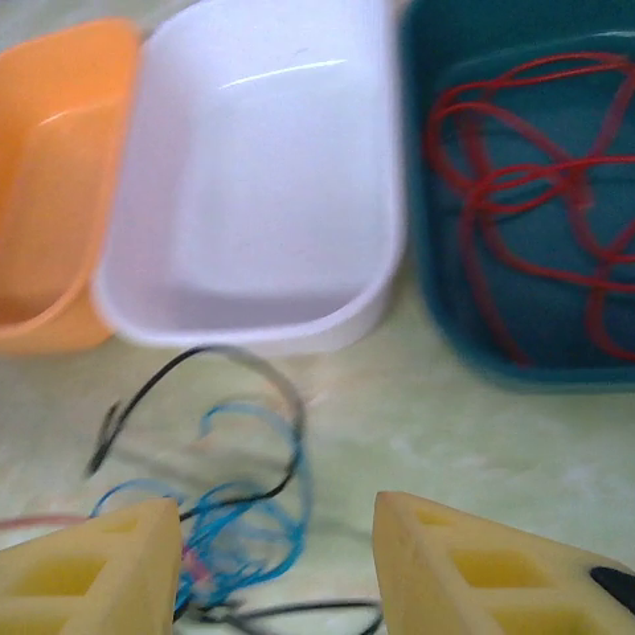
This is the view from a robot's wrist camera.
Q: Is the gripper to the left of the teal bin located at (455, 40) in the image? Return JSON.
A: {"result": true}
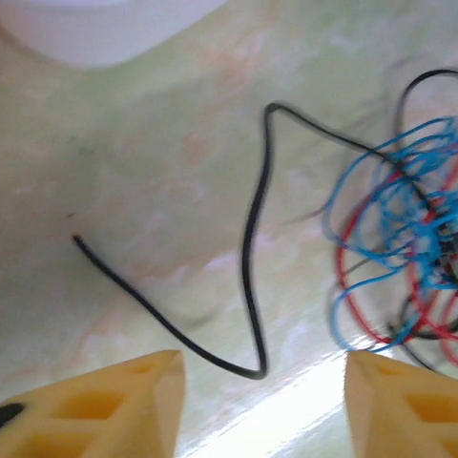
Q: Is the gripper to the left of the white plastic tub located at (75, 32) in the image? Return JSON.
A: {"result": false}
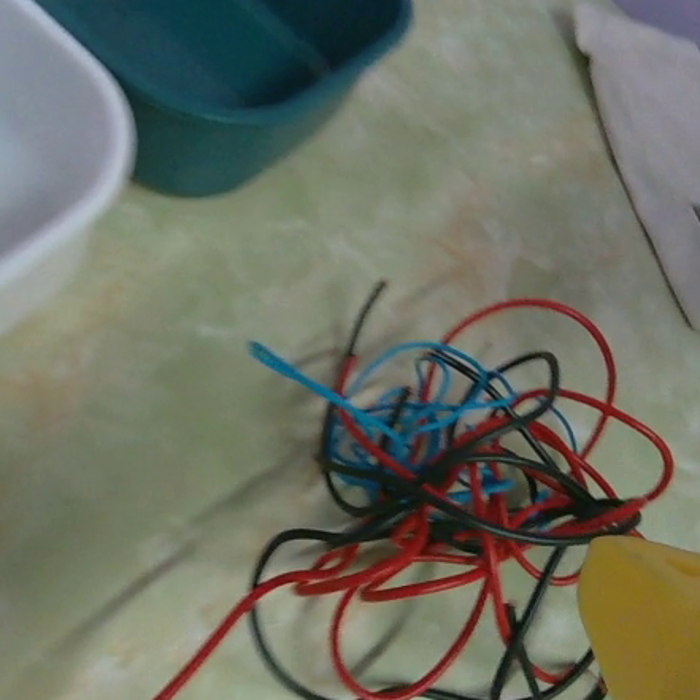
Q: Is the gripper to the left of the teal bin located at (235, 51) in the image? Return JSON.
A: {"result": false}
